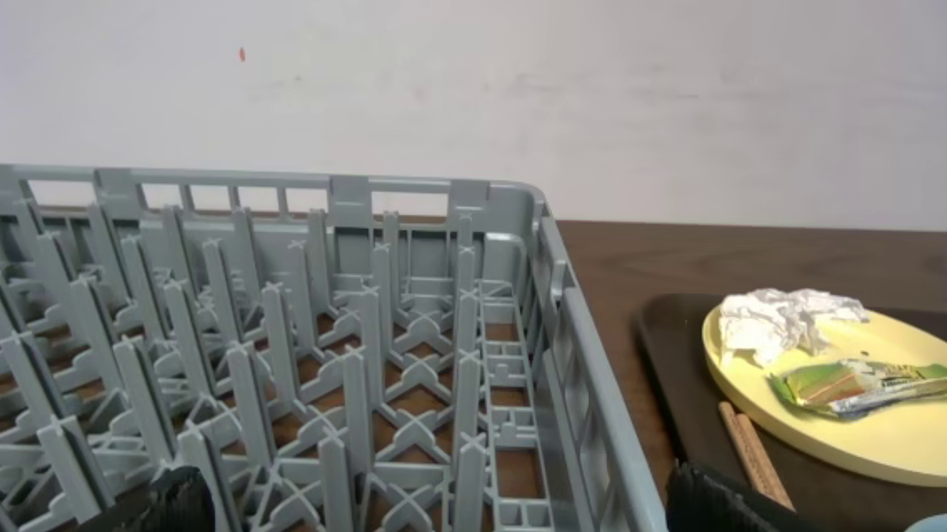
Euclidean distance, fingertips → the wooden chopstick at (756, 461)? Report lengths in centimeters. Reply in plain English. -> From the end effector fingertips to the wooden chopstick at (756, 461) it is 28.5 cm.
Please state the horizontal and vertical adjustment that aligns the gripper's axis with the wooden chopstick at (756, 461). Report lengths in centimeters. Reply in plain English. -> To line the gripper up with the wooden chopstick at (756, 461) in its own frame, it should move 18.3 cm to the right and 14.4 cm down.
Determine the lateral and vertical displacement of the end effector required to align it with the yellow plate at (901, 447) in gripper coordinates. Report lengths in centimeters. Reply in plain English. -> Aligning the claw with the yellow plate at (901, 447) in the end effector's frame takes 27.8 cm to the right and 14.7 cm down.
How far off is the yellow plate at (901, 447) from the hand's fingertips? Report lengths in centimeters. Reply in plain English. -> The yellow plate at (901, 447) lies roughly 36.2 cm from the fingertips.
